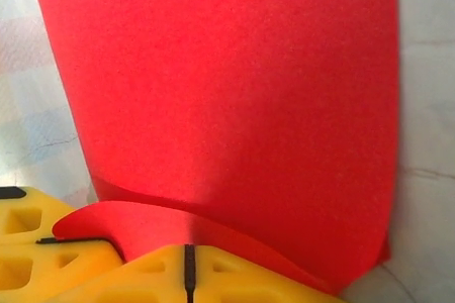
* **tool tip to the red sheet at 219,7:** 6.0 centimeters
